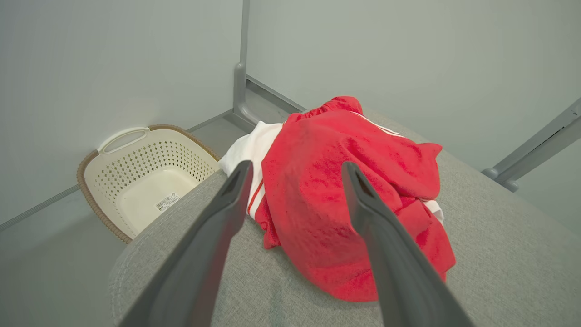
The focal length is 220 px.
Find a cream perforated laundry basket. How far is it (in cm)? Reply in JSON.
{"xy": [136, 182], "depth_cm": 56.5}
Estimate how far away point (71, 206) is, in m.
0.502
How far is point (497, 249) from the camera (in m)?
0.270
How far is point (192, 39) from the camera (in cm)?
51.7
